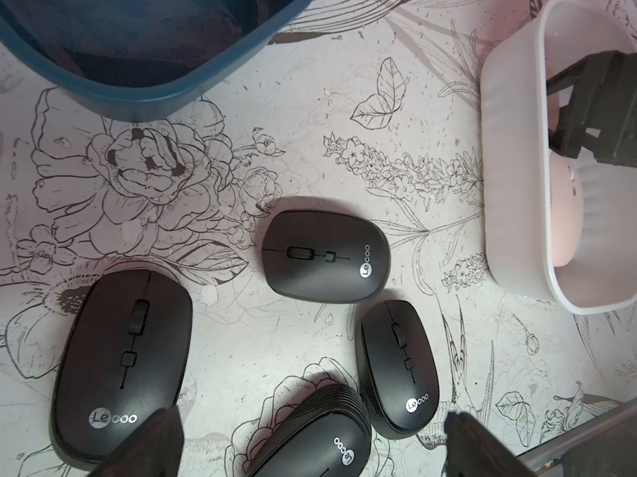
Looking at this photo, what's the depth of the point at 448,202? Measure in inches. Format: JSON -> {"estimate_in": 11.8}
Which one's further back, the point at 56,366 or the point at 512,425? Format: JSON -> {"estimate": "point at 512,425"}
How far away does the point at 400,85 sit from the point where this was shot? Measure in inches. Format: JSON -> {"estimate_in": 11.1}
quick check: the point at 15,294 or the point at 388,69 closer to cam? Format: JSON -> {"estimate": "point at 15,294"}
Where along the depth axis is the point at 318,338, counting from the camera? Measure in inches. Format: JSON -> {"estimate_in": 9.5}
